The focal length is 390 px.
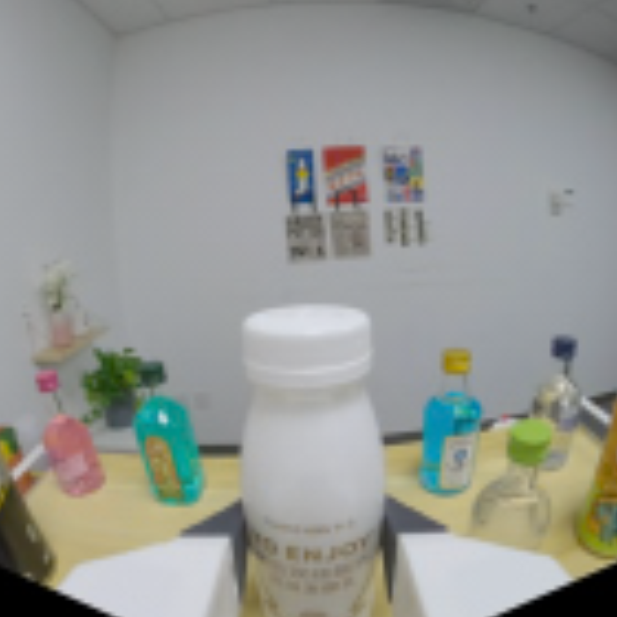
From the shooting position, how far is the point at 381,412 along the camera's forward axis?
2.116 m

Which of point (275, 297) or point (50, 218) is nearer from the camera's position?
point (50, 218)

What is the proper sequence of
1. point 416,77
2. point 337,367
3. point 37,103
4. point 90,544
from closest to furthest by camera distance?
1. point 337,367
2. point 90,544
3. point 37,103
4. point 416,77

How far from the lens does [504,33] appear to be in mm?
1665

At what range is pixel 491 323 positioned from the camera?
2017 millimetres

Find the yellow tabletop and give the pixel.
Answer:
(231,473)

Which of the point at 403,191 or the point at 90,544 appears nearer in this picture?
the point at 90,544

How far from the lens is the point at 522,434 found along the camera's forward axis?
126mm

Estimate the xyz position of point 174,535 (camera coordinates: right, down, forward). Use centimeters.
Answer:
(-8.6, 14.5, 20.4)

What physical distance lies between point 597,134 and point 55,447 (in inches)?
114.56

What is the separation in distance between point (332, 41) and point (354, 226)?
3.441ft

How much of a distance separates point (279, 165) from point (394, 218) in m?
0.637

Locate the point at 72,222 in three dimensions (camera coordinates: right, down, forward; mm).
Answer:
(-1044, -387, 1450)

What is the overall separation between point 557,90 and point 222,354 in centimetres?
263.2

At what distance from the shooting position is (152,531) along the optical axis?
0.206m

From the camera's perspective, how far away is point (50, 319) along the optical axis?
49.89 inches

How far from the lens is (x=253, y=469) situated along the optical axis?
0.116 meters

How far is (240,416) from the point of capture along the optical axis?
82.82 inches
